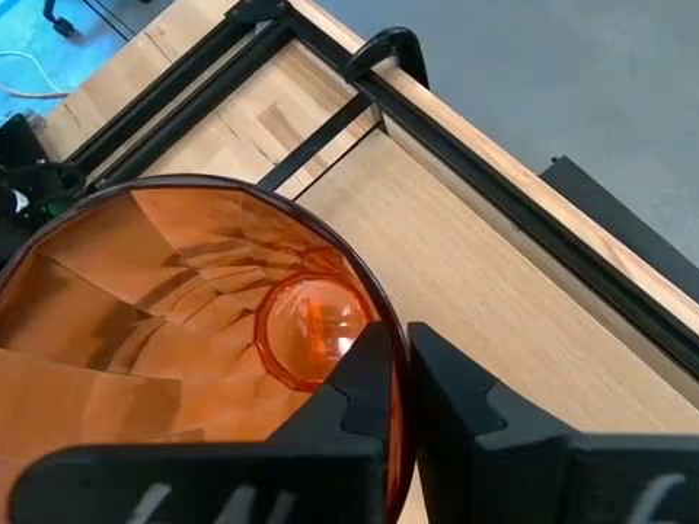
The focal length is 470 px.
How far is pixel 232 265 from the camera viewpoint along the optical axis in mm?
147

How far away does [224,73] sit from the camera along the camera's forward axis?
20.86 inches

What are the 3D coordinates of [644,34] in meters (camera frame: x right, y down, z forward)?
(0.818, -0.632, 1.292)

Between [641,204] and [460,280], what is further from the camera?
[641,204]

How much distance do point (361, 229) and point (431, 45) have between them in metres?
1.37

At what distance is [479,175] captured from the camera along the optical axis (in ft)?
1.33

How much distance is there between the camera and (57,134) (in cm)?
58.2

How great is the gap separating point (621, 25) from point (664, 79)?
211 mm

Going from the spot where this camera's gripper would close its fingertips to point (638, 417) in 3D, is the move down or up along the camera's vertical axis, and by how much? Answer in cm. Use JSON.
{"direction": "down", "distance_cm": 4.9}

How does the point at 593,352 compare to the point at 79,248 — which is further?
the point at 593,352

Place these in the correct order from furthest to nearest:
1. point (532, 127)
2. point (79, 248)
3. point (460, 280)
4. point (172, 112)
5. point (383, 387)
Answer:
point (532, 127), point (172, 112), point (460, 280), point (79, 248), point (383, 387)

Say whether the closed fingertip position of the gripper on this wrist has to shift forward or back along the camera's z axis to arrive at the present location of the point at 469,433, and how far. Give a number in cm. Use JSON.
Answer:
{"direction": "back", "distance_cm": 4.8}

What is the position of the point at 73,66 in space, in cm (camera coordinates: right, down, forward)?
(-106.2, -75.4, 182.8)

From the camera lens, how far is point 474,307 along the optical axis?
0.788ft

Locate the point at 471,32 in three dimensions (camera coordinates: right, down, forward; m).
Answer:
(0.370, -0.697, 1.432)

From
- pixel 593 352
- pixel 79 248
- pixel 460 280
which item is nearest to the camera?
pixel 79 248

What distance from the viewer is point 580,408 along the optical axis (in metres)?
0.21

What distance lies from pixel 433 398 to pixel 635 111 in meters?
1.44

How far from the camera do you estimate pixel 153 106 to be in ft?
1.79

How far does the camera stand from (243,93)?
0.53 meters

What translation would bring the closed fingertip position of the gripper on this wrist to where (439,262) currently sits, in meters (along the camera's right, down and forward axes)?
(0.036, -0.019, 0.144)

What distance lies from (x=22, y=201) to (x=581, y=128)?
1.27 metres

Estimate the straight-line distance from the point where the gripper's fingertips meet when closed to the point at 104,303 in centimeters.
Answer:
8.8

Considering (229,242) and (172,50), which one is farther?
(172,50)

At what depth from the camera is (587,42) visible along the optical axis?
4.360 ft

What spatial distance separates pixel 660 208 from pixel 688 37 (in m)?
0.51

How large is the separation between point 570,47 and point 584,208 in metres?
0.81
